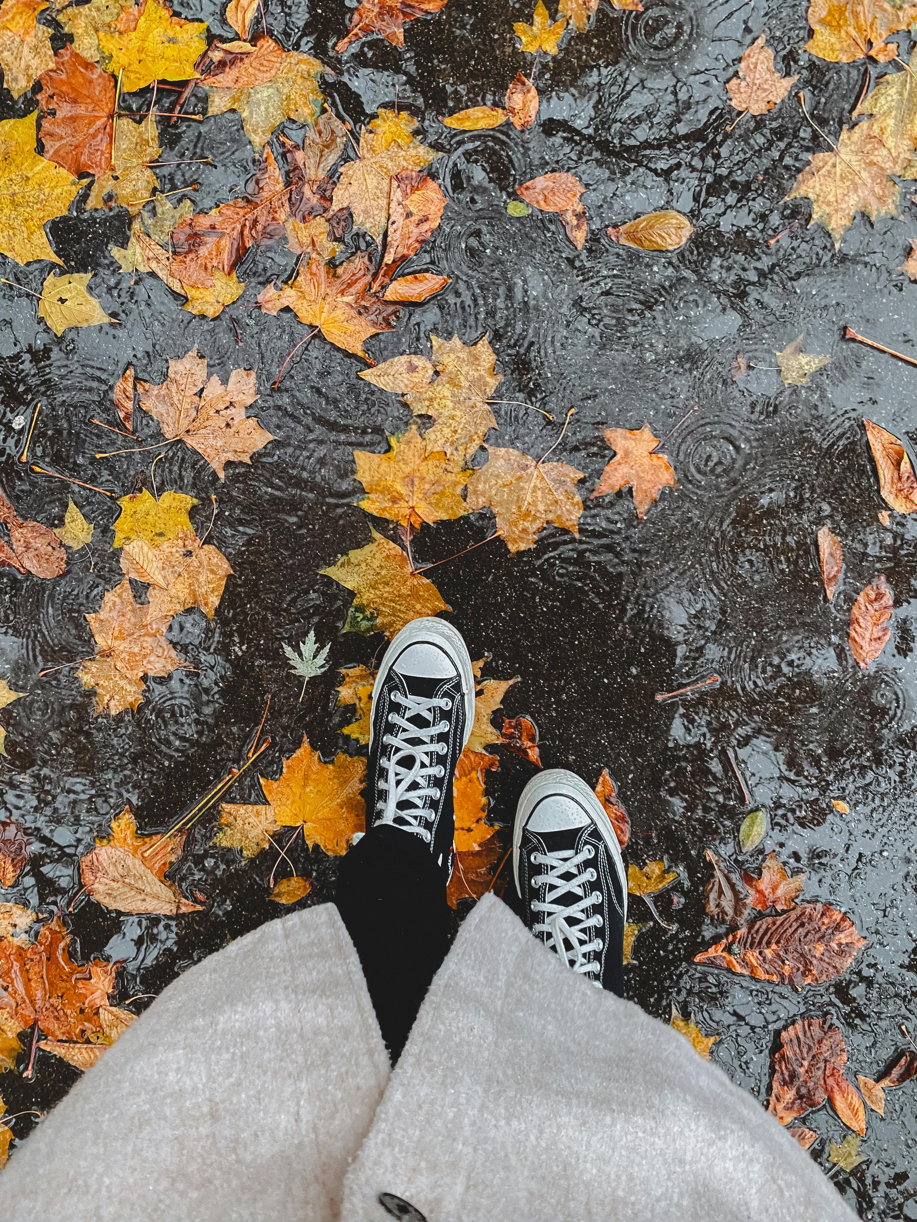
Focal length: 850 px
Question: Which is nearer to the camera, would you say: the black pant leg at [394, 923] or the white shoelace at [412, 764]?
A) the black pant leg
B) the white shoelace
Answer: A

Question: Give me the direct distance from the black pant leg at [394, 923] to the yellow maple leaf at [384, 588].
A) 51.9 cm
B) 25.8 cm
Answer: B

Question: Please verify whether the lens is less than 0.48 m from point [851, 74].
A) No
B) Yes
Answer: A

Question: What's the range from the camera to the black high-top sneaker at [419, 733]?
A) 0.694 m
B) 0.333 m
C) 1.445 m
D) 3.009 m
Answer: A

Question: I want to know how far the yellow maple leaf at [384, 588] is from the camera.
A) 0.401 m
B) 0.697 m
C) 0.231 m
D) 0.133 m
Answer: B

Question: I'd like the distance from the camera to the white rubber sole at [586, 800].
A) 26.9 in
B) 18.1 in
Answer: A

